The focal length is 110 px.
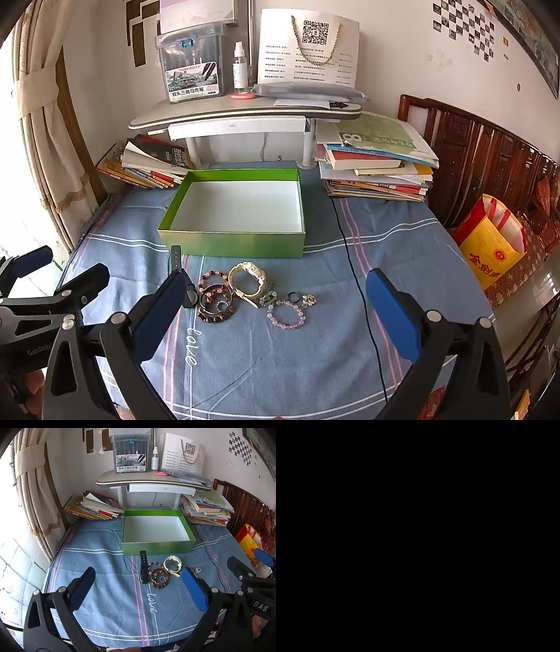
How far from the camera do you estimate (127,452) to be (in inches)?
12.74

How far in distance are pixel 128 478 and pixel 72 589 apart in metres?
0.357

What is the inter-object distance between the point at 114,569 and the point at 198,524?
48.7 centimetres

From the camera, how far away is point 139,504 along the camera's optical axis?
681 millimetres

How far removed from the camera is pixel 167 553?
1.317ft

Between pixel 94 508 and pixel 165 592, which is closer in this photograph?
pixel 165 592

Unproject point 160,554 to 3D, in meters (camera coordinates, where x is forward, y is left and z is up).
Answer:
(0.405, -0.089, -0.068)

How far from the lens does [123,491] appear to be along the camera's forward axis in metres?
0.603

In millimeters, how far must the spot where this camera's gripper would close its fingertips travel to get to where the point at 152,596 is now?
225

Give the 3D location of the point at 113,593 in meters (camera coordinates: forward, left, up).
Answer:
(0.298, 0.076, -0.177)

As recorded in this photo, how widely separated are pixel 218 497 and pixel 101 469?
696mm

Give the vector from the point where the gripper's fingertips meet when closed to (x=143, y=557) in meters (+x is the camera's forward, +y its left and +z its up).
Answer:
(0.168, -0.016, -0.021)

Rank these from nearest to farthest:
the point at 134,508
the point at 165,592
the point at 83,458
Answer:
1. the point at 165,592
2. the point at 83,458
3. the point at 134,508

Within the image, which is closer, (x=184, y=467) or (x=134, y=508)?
(x=184, y=467)

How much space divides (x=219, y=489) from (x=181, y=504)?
395 millimetres

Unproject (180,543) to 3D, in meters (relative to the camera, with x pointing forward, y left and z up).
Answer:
(0.364, -0.154, -0.023)

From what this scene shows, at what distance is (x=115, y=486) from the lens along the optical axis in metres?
0.319

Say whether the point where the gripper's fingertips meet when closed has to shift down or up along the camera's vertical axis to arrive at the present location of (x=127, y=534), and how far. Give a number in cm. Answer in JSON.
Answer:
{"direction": "up", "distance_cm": 4.7}

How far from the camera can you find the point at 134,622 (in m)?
0.233

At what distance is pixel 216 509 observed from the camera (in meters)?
0.434

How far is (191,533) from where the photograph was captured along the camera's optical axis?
0.388 meters

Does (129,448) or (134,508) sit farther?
(134,508)

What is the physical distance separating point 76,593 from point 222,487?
998 millimetres

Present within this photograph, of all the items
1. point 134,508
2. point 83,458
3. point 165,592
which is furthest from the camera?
point 134,508

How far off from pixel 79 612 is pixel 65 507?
1.602 ft

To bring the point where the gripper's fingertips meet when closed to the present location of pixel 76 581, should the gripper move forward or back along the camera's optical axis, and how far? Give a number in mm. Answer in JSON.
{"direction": "back", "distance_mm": 57}

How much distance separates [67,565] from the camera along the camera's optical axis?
1.162ft
